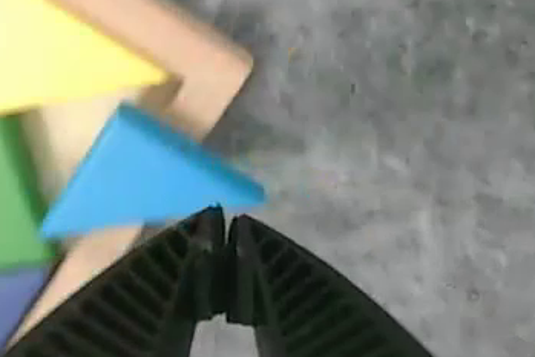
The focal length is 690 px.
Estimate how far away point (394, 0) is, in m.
0.14
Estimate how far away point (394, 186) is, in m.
0.16
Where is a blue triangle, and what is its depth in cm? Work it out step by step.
Location: (143, 173)
Edges: (138, 108), (154, 222)
Apparent size = √((154 - 138)² + (222 - 108)²) = 115 px
True size ≈ 2.4 cm
Depth = focal length × true size / apparent size = 690 × 2.4 / 115 = 14.4 cm
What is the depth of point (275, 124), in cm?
15.3
